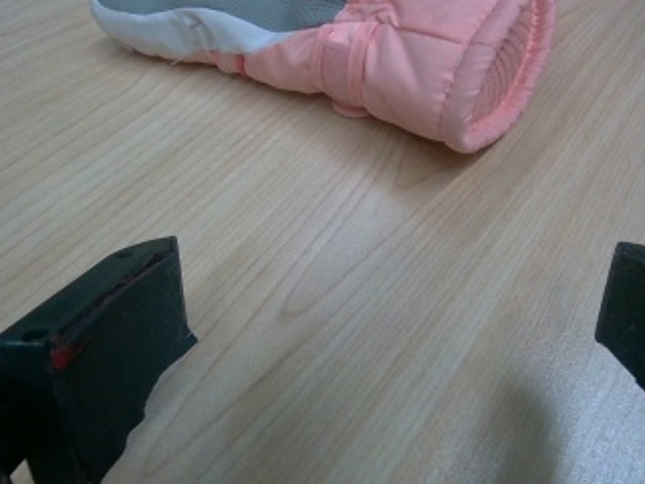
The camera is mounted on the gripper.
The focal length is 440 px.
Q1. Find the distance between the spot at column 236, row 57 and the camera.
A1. Maybe 18.3 cm.

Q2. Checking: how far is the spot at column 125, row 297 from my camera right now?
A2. It's roughly 7.4 cm from the lens.

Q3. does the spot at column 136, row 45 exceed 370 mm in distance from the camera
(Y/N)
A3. N

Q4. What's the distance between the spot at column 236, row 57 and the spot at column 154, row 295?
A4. That's roughly 13.2 cm.

